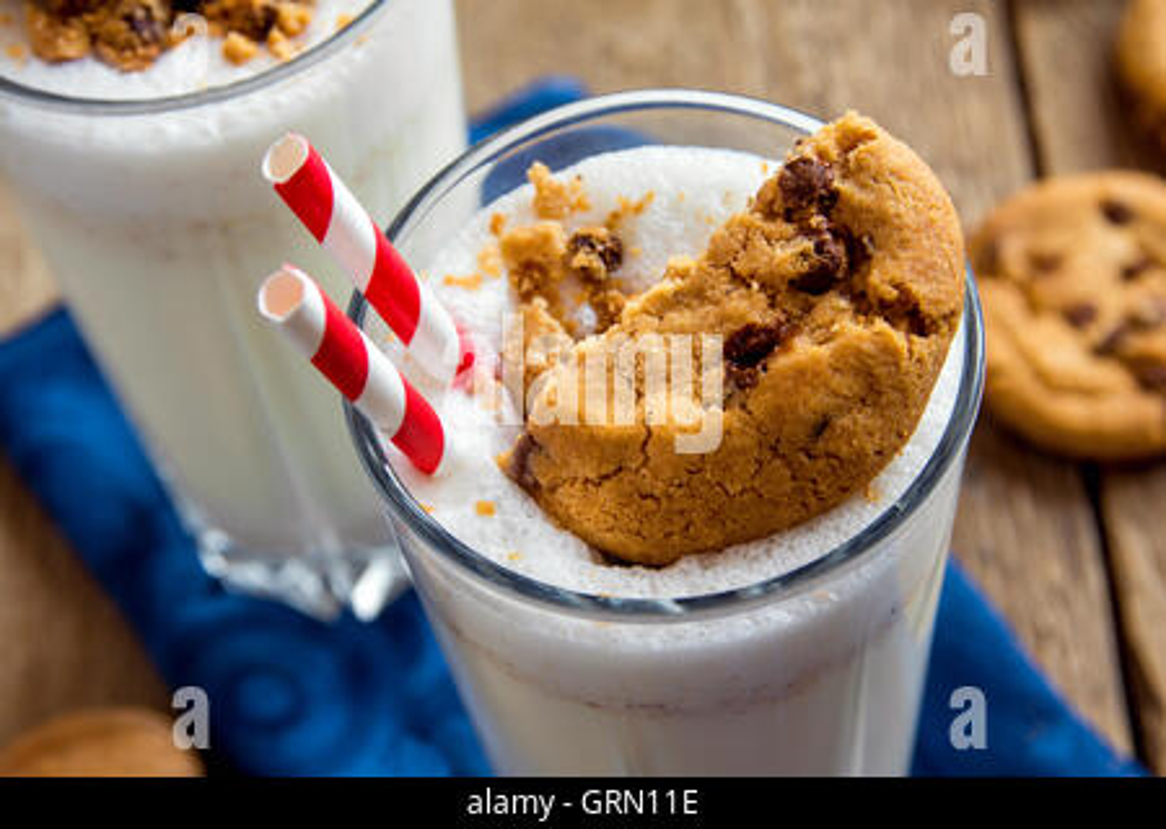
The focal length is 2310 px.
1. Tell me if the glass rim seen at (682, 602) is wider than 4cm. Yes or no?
yes
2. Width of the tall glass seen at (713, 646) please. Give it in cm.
I'd put it at 9cm.
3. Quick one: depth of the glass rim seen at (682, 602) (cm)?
26cm.
